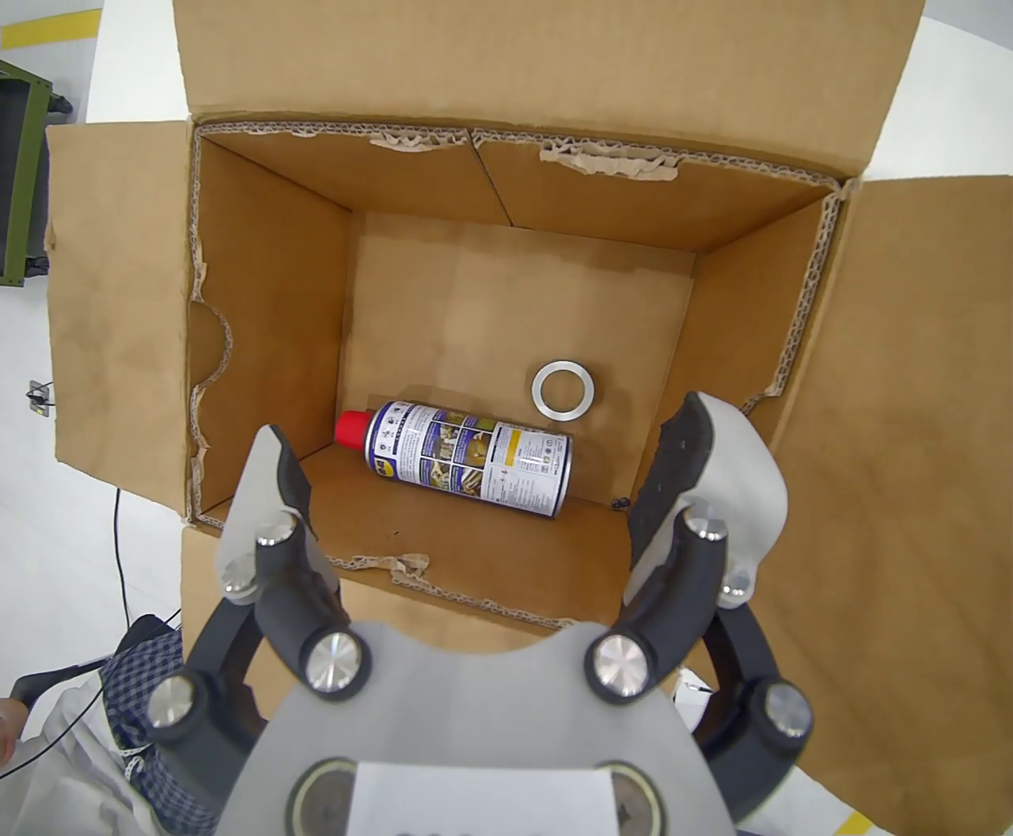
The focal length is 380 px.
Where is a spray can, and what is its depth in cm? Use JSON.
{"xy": [476, 457], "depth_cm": 27.8}
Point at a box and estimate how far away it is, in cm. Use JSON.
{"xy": [441, 201], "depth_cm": 25.8}
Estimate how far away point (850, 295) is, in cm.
13.3
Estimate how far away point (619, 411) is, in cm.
31.5
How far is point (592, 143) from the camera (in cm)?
14.8
